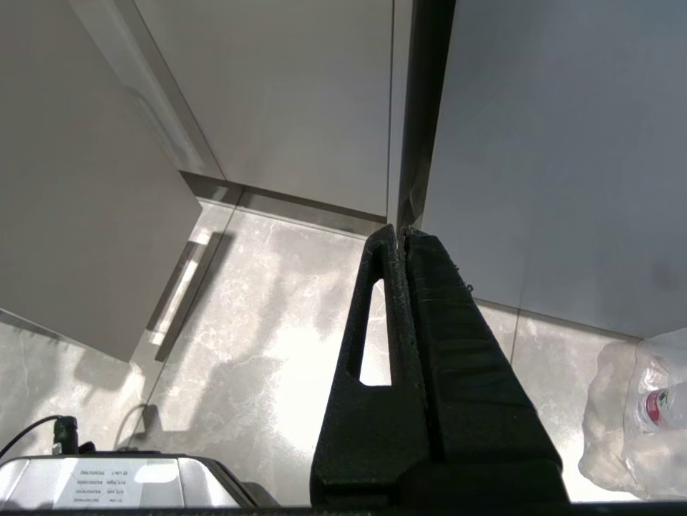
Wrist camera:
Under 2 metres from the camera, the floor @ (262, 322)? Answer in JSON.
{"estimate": true}

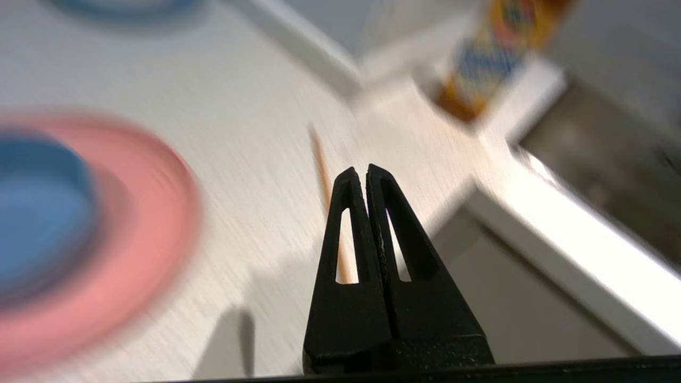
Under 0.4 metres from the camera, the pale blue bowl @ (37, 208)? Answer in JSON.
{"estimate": true}

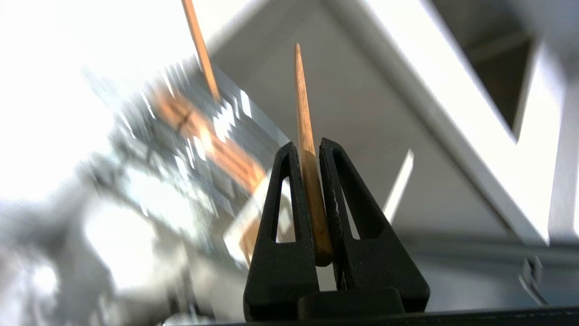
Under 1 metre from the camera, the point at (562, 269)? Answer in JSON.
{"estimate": true}

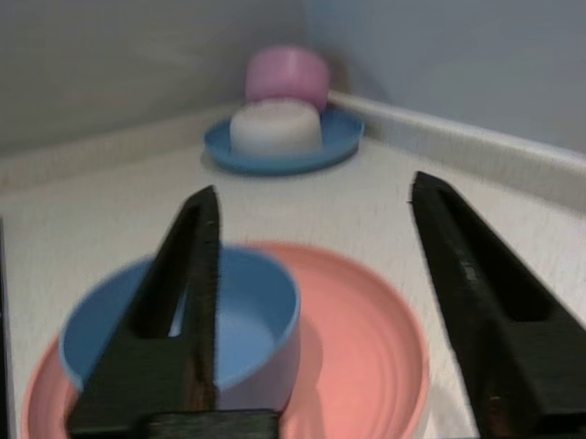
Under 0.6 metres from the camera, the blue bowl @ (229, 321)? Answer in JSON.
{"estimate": true}

